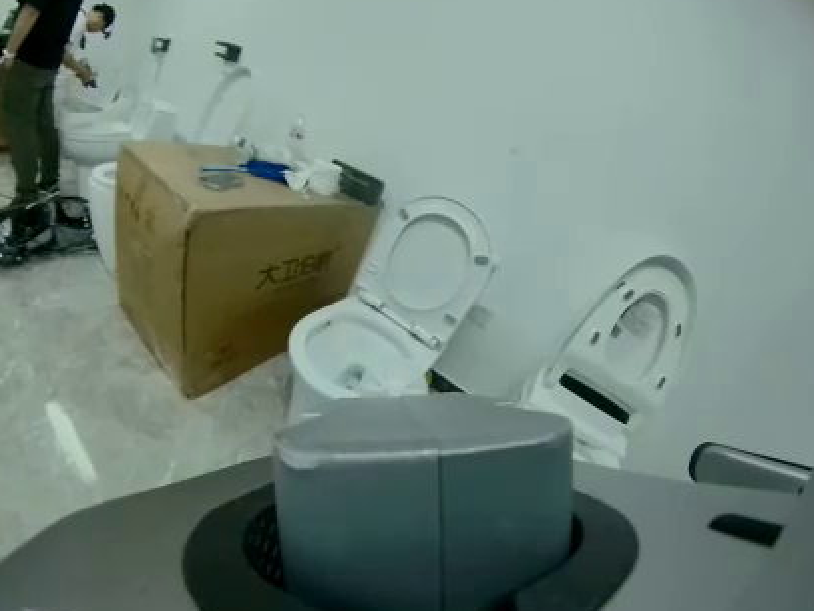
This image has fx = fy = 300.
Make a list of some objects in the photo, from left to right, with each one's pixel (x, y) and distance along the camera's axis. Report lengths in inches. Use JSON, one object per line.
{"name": "large cardboard box", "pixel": [215, 283], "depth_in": 27.5}
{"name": "blue tool", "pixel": [273, 172], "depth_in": 37.2}
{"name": "white tissue", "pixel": [323, 178], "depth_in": 39.7}
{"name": "white toilet", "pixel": [428, 261], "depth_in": 35.8}
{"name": "white toilet seat", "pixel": [430, 259], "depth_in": 35.7}
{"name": "white toilet", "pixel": [619, 365], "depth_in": 34.5}

